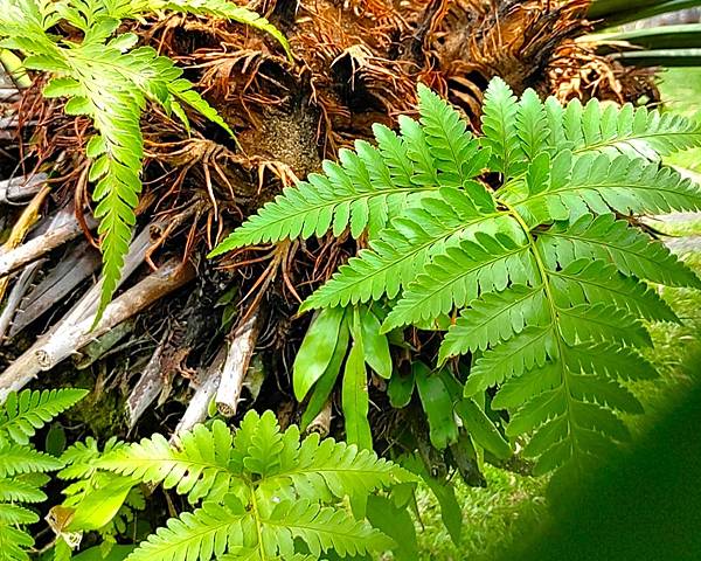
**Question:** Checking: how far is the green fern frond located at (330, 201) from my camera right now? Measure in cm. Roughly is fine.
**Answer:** 93 cm.

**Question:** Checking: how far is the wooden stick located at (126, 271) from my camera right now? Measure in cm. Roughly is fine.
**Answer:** 105 cm.

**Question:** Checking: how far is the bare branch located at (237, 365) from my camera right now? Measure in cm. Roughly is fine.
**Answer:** 100 cm.

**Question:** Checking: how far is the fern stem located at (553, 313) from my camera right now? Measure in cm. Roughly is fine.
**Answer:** 83 cm.

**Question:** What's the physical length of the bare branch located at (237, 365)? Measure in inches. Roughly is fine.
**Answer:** 4 in.

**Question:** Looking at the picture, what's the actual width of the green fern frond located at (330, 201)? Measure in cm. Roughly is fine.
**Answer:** 6 cm.

